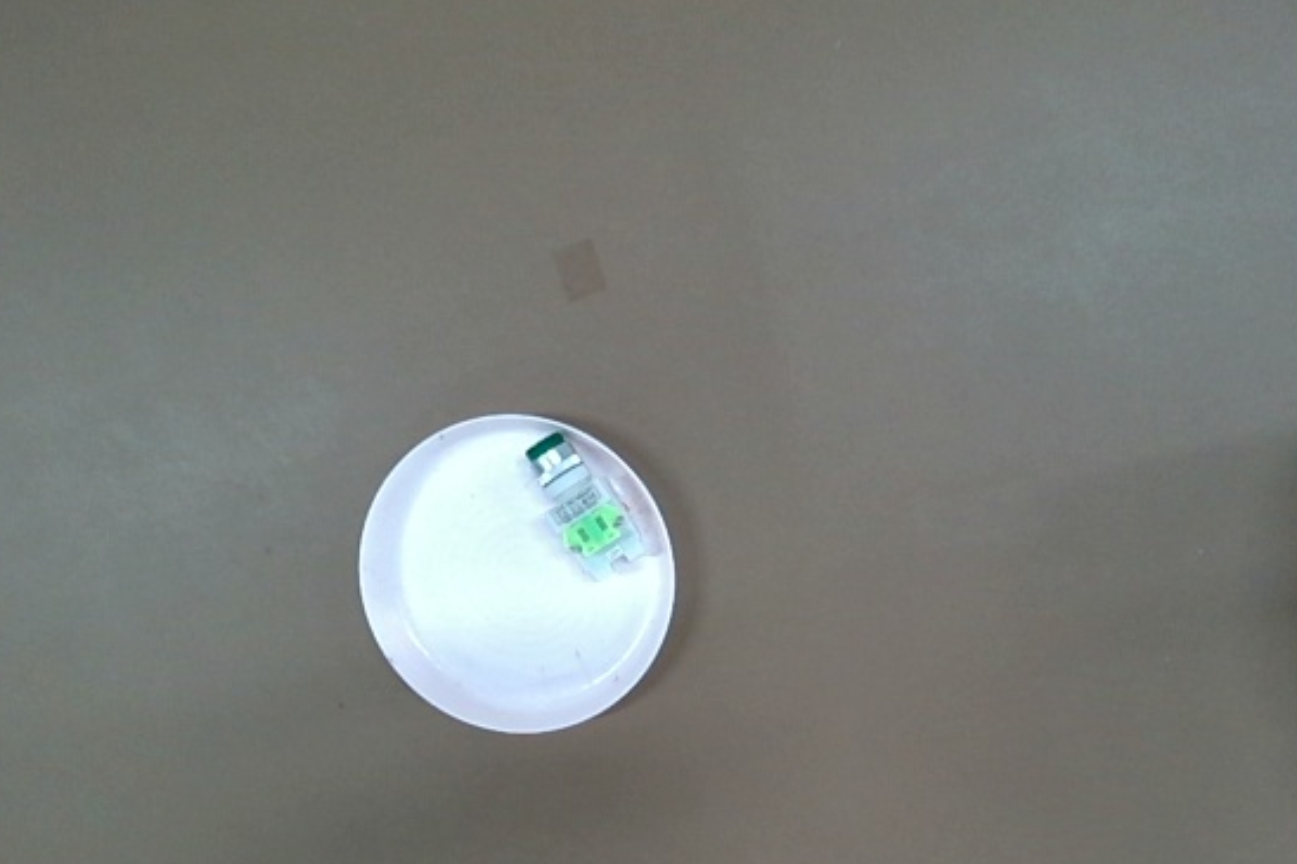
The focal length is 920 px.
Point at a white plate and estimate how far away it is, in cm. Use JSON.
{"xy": [488, 621], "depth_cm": 54.7}
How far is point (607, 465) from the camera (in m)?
0.520
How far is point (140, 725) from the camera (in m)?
0.582
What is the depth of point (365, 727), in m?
0.567
